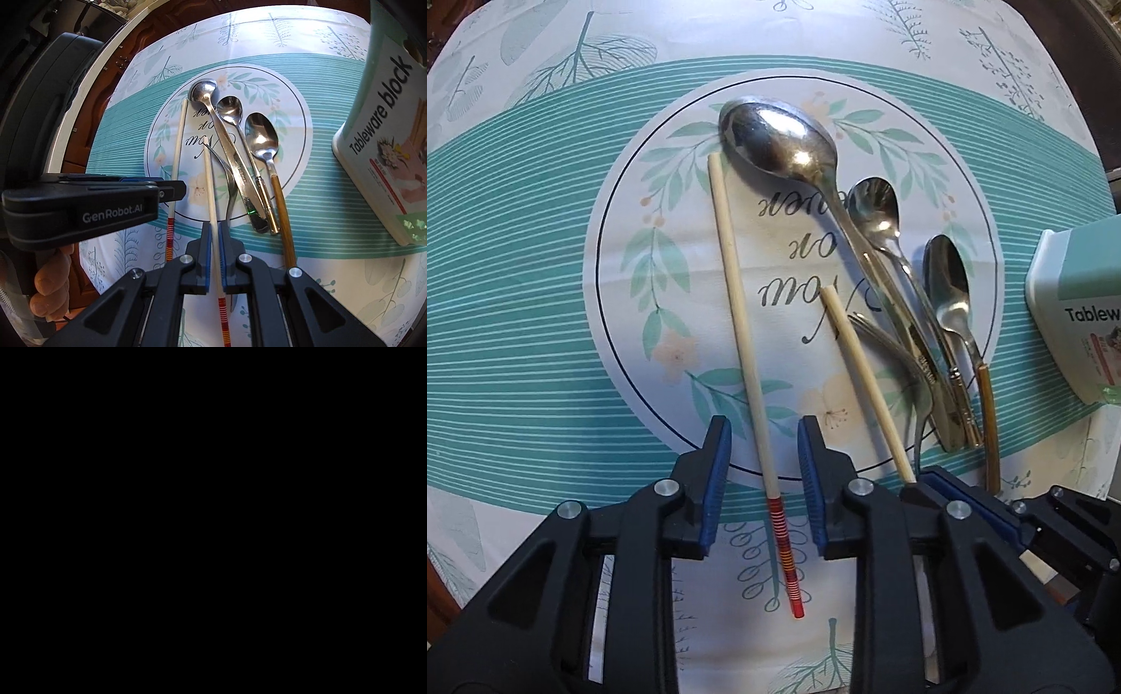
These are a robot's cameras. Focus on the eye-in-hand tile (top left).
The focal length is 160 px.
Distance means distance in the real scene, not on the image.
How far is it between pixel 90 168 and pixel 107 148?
8.5cm

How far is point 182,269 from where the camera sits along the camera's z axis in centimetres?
7.3

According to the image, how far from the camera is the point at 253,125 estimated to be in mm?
134

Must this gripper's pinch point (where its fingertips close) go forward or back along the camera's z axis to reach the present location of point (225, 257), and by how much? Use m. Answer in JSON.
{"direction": "back", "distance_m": 0.048}

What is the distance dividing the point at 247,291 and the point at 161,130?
202mm

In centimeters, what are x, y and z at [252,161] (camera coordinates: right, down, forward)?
(3.3, -2.0, 13.6)

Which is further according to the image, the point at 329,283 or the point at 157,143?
the point at 157,143

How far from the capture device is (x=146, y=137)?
212mm

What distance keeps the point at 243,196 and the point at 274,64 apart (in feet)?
0.527

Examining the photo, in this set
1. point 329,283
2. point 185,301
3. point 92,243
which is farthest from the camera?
point 92,243

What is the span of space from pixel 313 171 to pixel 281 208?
4.3 centimetres

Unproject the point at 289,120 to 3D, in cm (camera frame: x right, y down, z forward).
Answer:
(7.0, -5.9, 13.2)

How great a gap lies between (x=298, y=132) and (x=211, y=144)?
0.086 m

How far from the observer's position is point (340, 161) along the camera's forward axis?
105mm

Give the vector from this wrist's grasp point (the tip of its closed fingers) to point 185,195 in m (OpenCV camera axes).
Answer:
(-0.030, -0.025, 0.036)

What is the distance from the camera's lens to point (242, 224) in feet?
0.443

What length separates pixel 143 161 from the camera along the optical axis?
20.4 cm

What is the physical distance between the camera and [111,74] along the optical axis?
379 millimetres

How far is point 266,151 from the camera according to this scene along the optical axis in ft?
0.431

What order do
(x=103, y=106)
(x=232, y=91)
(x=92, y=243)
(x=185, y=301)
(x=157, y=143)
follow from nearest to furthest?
(x=185, y=301)
(x=232, y=91)
(x=157, y=143)
(x=92, y=243)
(x=103, y=106)

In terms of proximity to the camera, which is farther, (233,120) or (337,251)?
(233,120)

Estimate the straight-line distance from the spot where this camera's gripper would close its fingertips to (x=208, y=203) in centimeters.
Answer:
2.5

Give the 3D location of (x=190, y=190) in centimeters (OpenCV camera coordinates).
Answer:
(-2.4, 0.7, 16.3)

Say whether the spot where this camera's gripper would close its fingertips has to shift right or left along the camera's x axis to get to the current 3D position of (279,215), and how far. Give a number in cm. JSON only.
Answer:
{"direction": "right", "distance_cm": 4.8}

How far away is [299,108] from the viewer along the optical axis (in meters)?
0.129

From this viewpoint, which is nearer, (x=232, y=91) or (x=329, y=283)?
(x=329, y=283)

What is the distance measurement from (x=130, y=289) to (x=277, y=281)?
6.8 cm
